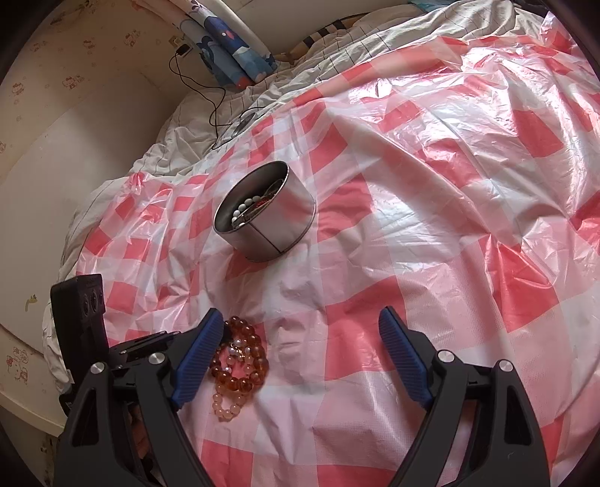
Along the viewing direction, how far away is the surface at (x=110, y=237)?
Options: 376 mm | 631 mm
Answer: 376 mm
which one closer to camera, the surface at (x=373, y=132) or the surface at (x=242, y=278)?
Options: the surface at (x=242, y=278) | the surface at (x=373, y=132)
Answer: the surface at (x=373, y=132)
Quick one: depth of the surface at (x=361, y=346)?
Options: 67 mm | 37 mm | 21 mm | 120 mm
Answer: 120 mm
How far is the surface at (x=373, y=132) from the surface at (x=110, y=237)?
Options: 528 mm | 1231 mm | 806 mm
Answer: 528 mm
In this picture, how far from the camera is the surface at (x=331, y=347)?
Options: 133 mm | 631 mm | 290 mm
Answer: 133 mm
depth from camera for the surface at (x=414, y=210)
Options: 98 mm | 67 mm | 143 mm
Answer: 143 mm
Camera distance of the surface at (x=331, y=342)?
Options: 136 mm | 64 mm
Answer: 136 mm
